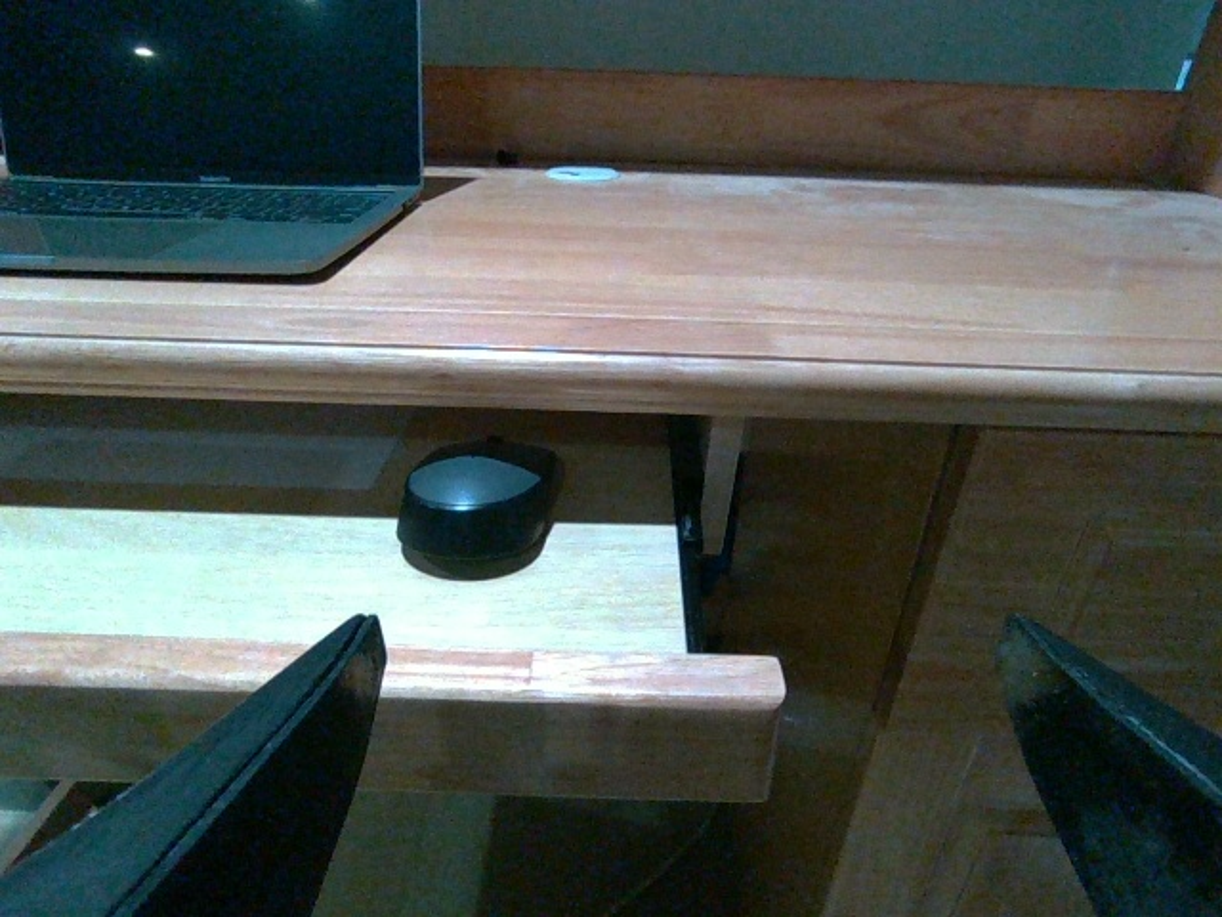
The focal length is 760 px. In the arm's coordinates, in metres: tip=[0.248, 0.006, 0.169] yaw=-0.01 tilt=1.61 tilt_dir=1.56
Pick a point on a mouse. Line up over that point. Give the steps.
Mouse: at (478, 507)
Where the gripper would land: (667, 852)
Error right in the image ≈ -0.063 m
Error up in the image ≈ 0.176 m
Image right, in the arm's axes = (cos(yaw), sin(yaw)) = (cos(-0.01), sin(-0.01)) = (1.000, -0.010)
Image up, in the arm's axes = (-sin(yaw), cos(yaw)) = (0.010, 1.000)
Move = error right * image right + error up * image up = -0.063 * (1.000, -0.010) + 0.176 * (0.010, 1.000) = (-0.061, 0.177) m
New position = tip + move = (0.248, 0.006) + (-0.061, 0.177) = (0.187, 0.183) m
Distance to move = sqrt((-0.061)^2 + 0.177^2) = 0.187 m
Already lined up (within 0.02 m)? 0.187 >= 0.02, so no
